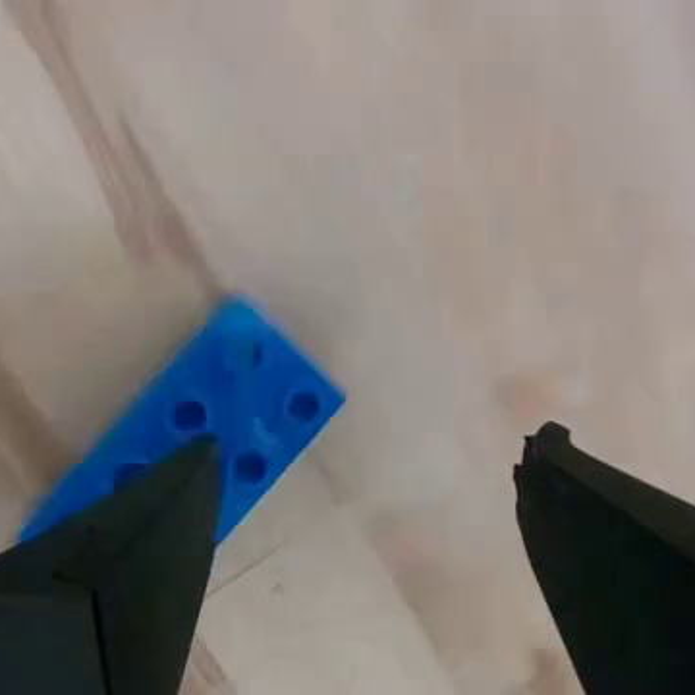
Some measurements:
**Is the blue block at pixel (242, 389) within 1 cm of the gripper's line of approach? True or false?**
False

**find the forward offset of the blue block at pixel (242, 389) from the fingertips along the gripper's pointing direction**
0.6 cm ahead.

